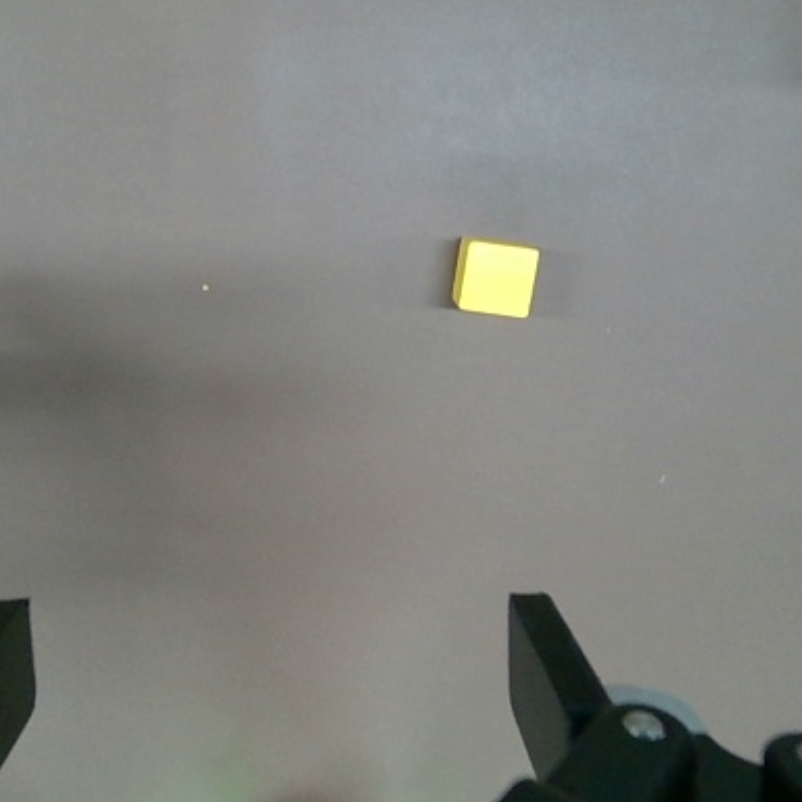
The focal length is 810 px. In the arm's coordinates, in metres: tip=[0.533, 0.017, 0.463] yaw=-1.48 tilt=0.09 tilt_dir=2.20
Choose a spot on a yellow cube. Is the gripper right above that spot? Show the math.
Yellow cube: pixel (496, 276)
Where the gripper would land: (350, 295)
Error right in the picture ~ 0.105 m
Error up in the picture ~ 0.020 m
Picture right, in the arm's axes = (cos(yaw), sin(yaw)) = (cos(-1.48), sin(-1.48)) = (0.091, -0.996)
Picture up, in the arm's axes = (-sin(yaw), cos(yaw)) = (0.996, 0.091)
Move = error right * picture right + error up * picture up = 0.105 * (0.091, -0.996) + 0.020 * (0.996, 0.091) = (0.029, -0.103) m
Target = tip + move = (0.533, 0.017) + (0.029, -0.103) = (0.562, -0.086) m
Length of the move = sqrt(0.029**2 + (-0.103)**2) = 0.107 m
Lined up (within 0.02 m)? 0.107 >= 0.02, so no
